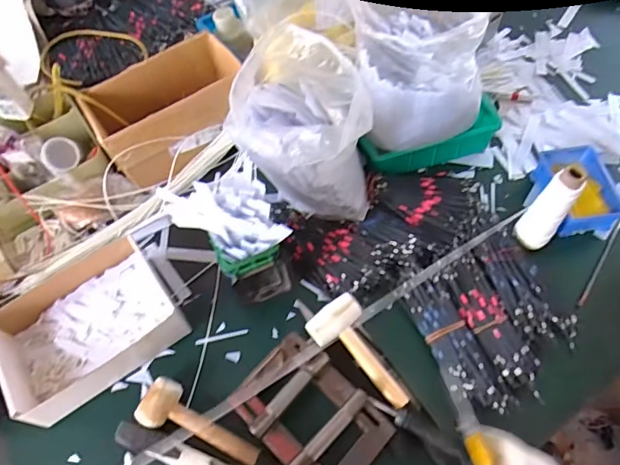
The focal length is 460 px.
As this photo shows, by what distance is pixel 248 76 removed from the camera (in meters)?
0.686

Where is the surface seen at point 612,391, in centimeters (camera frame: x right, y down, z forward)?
(71.3, 37.4, 108.4)

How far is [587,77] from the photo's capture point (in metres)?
0.964

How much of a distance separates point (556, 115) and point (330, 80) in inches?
19.32

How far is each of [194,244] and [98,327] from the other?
0.705 feet

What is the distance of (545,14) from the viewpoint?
107.0cm

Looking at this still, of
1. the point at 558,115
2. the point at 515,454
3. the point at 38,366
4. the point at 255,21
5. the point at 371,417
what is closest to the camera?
the point at 515,454

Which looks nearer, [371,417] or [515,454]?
[515,454]

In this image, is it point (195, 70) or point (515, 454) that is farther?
point (195, 70)

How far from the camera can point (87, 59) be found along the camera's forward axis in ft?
3.537

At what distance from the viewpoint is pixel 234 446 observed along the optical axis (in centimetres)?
61.9

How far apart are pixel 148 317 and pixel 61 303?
14.5 centimetres

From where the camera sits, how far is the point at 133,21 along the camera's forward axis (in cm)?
114.0

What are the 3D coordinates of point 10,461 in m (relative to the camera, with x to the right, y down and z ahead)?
(-0.419, 0.321, 0.644)

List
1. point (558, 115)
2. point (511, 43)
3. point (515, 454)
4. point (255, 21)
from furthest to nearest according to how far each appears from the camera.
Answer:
point (511, 43) → point (558, 115) → point (255, 21) → point (515, 454)

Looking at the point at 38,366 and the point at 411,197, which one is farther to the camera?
the point at 411,197

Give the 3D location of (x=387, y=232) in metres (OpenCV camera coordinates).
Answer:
(0.127, -0.001, 0.755)

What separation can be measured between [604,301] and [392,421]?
1.271 feet

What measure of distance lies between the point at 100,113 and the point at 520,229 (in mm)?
768

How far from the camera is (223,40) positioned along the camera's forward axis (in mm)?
957

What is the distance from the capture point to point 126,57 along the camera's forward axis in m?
1.076

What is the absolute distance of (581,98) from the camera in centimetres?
93.3

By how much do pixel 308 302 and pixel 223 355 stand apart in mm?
154
